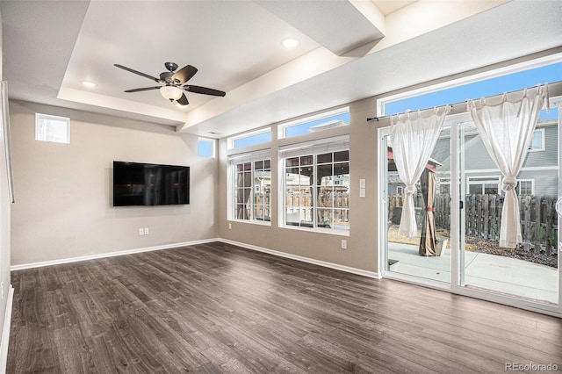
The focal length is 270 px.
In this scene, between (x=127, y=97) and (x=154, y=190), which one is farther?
(x=154, y=190)

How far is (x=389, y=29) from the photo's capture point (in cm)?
259

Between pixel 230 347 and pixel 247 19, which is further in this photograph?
pixel 247 19

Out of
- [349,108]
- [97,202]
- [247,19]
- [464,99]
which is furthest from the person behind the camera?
[97,202]

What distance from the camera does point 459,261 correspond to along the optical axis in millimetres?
3297

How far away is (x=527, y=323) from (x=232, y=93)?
4.67 m

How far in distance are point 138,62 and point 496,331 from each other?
16.1 ft

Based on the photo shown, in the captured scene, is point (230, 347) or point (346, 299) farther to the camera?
point (346, 299)

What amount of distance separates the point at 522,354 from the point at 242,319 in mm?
2303

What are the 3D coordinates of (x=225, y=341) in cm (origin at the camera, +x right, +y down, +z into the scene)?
(-47, 130, 229)

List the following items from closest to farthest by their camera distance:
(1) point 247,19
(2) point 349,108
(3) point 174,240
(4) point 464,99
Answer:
(1) point 247,19 → (4) point 464,99 → (2) point 349,108 → (3) point 174,240

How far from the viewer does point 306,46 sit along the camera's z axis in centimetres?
320

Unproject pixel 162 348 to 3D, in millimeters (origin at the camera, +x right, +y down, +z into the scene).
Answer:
(-953, 1301, 2186)

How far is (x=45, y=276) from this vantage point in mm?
4078

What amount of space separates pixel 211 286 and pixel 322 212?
225 centimetres

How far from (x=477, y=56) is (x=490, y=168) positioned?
1.23 meters

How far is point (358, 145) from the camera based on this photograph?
4.17 m

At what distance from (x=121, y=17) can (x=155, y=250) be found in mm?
4530

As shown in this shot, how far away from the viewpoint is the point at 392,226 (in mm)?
3971

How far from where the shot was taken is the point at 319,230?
4793mm

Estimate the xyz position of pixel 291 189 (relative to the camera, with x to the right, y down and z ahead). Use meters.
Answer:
(0.22, 0.04, 5.36)

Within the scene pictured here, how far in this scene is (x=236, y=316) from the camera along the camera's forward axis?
2736 mm

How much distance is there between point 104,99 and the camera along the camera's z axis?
481 cm
